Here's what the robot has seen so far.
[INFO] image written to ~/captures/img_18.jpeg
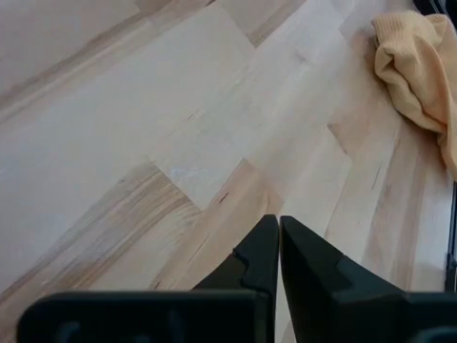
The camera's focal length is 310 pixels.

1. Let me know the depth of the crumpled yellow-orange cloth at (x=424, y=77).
Approximately 32.8 cm.
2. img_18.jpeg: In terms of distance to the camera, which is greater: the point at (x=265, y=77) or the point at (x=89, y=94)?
The point at (x=265, y=77).
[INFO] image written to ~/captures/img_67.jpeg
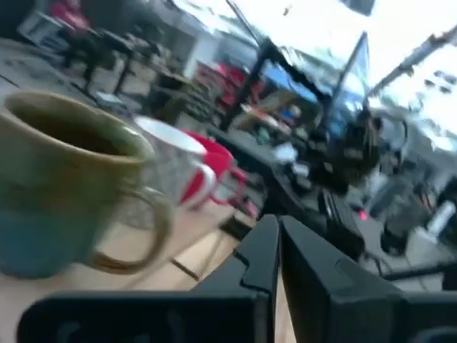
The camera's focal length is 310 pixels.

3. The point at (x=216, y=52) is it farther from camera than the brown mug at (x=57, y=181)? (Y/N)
Y.
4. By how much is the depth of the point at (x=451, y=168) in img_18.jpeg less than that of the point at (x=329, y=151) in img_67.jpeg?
21.7 cm.
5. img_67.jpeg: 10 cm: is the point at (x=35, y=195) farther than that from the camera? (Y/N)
Y.
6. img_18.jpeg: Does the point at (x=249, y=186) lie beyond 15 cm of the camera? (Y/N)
Y.
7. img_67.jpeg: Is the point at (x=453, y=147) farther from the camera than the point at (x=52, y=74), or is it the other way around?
The point at (x=52, y=74).
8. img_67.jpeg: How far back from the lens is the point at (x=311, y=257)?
Approximately 7.1 cm.
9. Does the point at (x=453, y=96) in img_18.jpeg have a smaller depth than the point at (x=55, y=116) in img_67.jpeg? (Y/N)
N.
